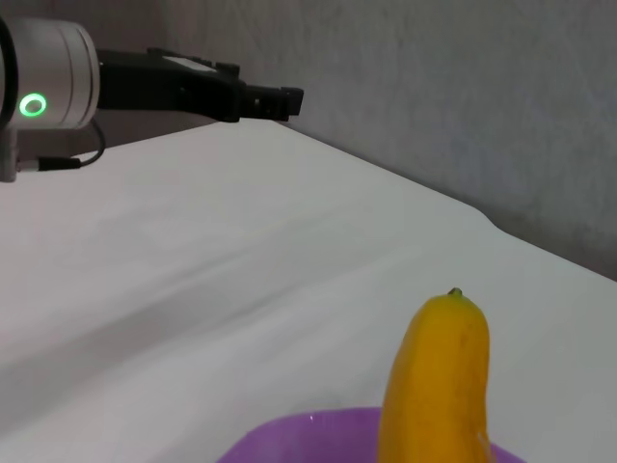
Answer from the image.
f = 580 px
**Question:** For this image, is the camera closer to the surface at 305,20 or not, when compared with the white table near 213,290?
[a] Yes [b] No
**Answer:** b

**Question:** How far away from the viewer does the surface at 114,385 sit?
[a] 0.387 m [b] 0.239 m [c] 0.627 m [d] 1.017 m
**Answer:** a

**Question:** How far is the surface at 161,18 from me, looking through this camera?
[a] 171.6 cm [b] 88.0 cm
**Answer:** b

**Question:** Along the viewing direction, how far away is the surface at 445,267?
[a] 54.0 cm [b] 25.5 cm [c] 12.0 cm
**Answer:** a

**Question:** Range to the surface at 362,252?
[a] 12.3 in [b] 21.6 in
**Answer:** b

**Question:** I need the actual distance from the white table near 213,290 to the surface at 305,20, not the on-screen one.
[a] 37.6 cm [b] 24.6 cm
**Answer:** a

